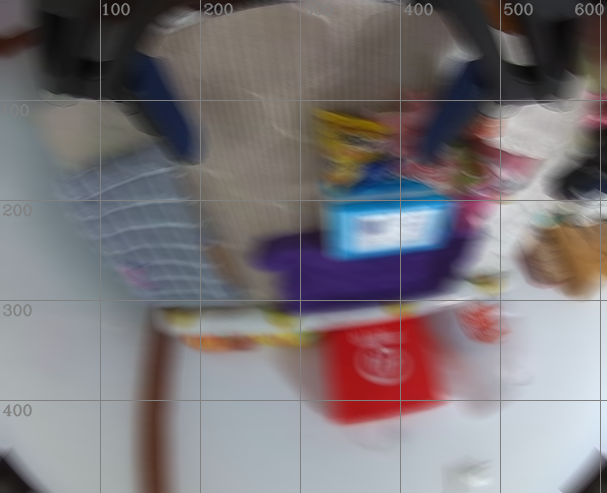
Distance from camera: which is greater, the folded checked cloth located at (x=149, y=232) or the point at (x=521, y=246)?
The point at (x=521, y=246)
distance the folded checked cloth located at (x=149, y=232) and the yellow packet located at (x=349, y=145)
306 millimeters
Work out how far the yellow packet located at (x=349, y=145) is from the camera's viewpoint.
238 millimeters
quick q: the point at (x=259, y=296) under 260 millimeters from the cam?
No
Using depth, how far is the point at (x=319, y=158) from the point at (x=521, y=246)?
552 millimeters
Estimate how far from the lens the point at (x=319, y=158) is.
289 millimeters
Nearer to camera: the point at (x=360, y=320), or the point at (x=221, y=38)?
The point at (x=221, y=38)
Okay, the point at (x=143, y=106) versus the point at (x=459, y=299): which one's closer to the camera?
The point at (x=143, y=106)
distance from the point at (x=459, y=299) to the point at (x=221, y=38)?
630 millimeters
